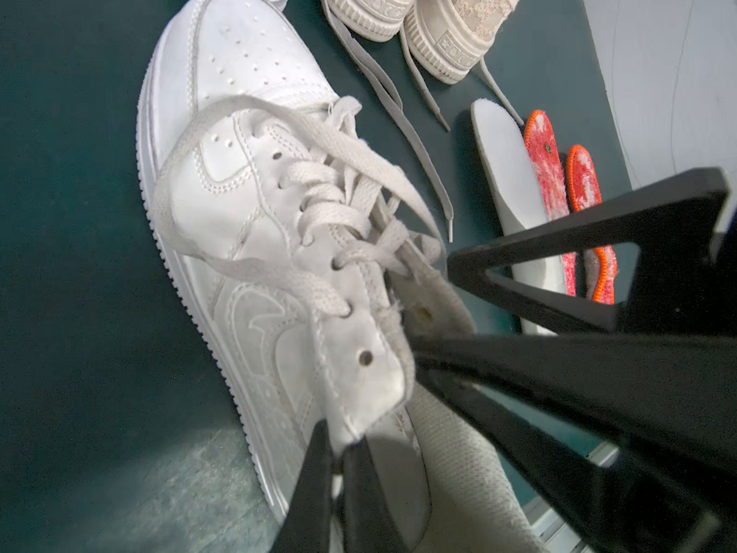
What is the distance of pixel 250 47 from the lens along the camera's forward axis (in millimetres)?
129

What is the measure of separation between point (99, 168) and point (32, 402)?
0.096 meters

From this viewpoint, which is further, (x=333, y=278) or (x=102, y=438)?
(x=102, y=438)

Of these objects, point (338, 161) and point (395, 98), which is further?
point (395, 98)

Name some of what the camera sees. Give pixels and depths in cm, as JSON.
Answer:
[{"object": "shoe", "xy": [262, 229], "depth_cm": 10.6}]

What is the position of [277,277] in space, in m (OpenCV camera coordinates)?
(-0.029, 0.000, 0.096)

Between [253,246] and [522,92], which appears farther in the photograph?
[522,92]

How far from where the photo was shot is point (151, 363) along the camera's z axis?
0.434ft

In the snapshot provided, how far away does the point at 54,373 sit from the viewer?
0.113 meters

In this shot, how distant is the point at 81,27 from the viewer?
134mm

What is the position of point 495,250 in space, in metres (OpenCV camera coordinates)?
(0.050, -0.010, 0.130)

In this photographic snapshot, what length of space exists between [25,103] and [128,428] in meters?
0.140

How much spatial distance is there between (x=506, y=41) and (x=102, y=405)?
49.5 cm

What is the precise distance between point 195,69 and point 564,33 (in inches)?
23.53

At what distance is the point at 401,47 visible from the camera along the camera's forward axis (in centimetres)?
26.7

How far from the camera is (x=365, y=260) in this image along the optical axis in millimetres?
98

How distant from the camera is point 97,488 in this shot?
0.116 metres

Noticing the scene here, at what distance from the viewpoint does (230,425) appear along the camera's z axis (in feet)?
0.487
